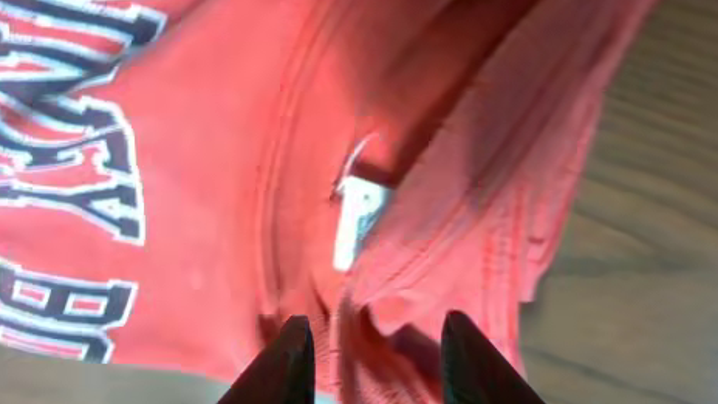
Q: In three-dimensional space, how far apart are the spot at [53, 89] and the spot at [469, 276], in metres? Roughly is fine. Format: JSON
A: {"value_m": 0.16}
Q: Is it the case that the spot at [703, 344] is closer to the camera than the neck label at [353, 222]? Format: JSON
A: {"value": false}
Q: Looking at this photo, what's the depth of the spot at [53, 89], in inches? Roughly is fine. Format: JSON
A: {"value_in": 7}
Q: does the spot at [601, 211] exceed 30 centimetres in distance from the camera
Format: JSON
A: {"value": false}
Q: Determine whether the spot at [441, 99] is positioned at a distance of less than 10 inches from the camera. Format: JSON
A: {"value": true}
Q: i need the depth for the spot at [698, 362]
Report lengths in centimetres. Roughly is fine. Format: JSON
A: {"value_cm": 21}
